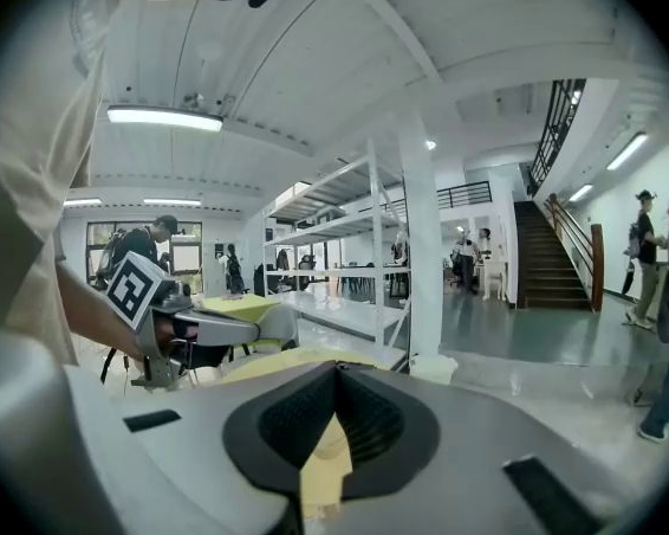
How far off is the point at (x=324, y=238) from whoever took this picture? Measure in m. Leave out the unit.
2.35
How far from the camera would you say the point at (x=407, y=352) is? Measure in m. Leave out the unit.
1.60
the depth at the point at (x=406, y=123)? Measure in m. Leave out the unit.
1.39
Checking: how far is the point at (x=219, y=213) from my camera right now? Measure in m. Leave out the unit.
4.62
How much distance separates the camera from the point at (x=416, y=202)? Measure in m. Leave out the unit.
1.41
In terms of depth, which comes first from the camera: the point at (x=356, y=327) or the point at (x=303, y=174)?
point at (x=356, y=327)
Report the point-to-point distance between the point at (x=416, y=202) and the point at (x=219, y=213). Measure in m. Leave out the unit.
5.32
